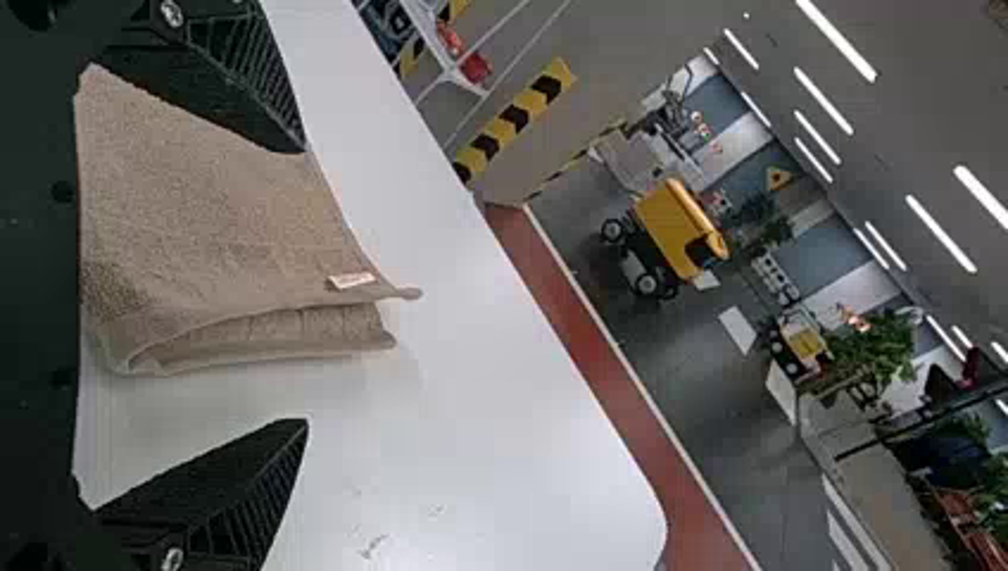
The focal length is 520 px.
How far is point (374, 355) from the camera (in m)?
0.33
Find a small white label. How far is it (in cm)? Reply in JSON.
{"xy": [348, 279], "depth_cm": 33.2}
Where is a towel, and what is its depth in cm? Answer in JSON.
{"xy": [219, 243], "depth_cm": 28.0}
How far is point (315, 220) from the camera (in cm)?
35.0
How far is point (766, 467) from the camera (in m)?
3.90
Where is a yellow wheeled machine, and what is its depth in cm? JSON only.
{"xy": [666, 236], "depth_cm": 398.3}
